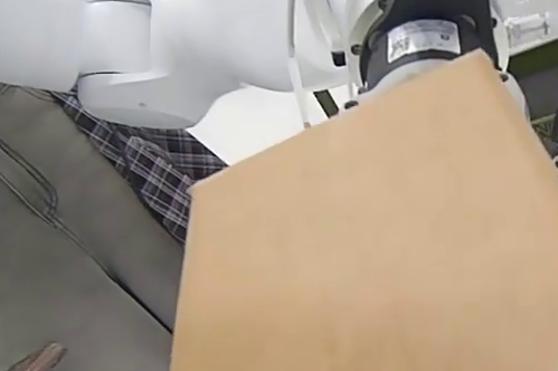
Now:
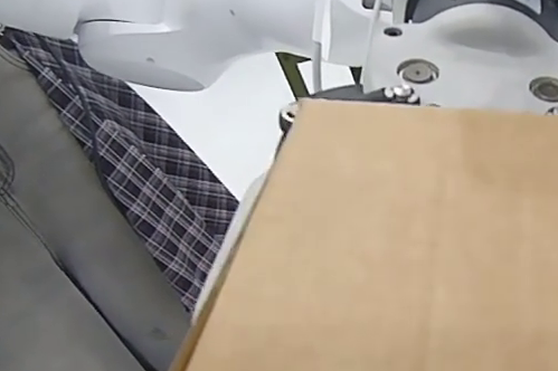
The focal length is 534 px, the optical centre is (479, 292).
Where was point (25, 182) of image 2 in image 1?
[68, 205]
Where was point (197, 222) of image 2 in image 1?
hidden
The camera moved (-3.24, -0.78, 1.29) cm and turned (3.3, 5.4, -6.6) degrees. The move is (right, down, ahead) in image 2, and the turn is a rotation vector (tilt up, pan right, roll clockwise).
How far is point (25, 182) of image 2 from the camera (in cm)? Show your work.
In image 1: (68, 205)
Lens distortion: too large to triangulate
Estimated depth ≈ 50.4 cm
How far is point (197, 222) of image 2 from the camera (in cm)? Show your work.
In image 1: hidden, so can't triangulate
Estimated depth ≈ 61.1 cm
